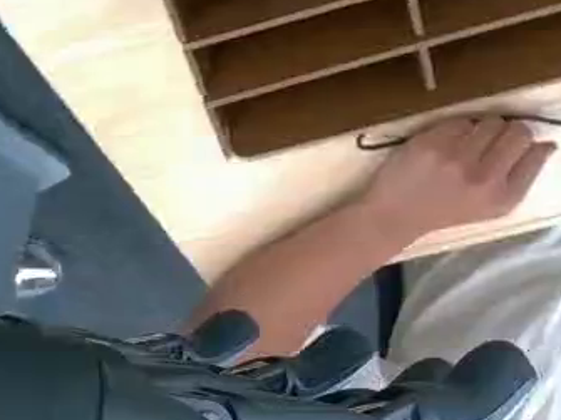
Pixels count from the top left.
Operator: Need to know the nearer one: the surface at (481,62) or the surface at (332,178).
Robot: The surface at (481,62)
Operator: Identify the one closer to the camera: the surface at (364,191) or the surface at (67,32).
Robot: The surface at (67,32)
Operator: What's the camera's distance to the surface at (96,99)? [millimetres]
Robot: Around 490 mm
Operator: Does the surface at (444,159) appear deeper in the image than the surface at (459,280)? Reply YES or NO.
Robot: NO
